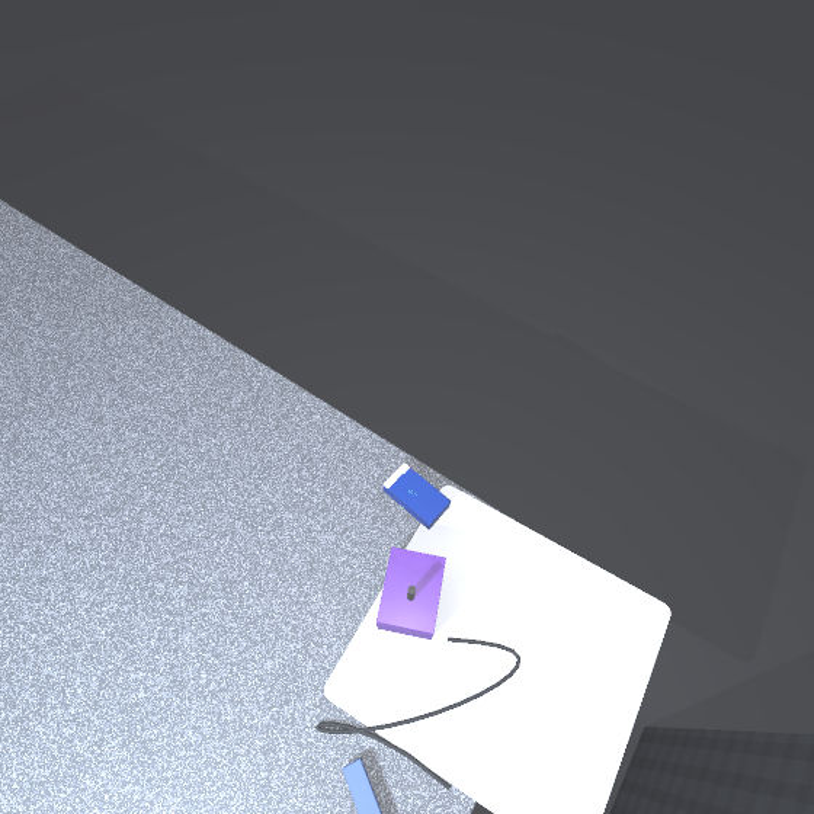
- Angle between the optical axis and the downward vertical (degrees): 29
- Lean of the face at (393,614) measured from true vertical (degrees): 90
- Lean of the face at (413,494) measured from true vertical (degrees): 90
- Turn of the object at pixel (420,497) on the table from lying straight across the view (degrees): 41
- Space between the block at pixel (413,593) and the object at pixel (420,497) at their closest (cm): 4
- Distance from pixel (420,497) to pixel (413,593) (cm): 15
